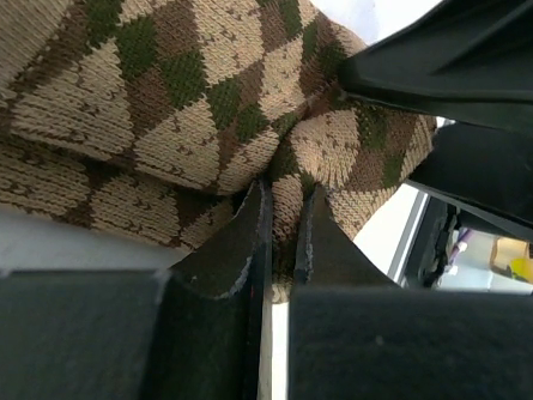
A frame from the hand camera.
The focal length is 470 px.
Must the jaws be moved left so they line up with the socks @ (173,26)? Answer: Yes.
